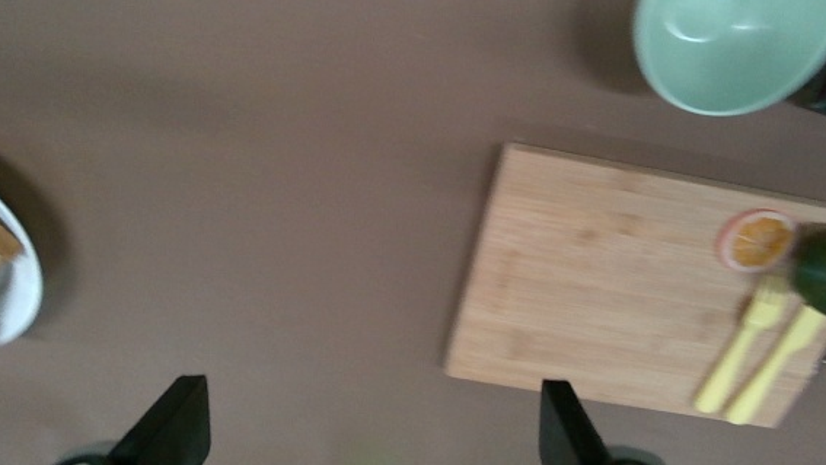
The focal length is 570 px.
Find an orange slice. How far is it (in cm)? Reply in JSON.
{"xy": [758, 239], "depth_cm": 44.4}
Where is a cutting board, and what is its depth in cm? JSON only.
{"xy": [599, 287], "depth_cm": 47.7}
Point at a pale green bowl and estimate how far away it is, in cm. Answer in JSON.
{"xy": [742, 13], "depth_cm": 36.9}
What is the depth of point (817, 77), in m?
0.398
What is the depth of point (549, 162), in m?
0.428
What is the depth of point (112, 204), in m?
0.477
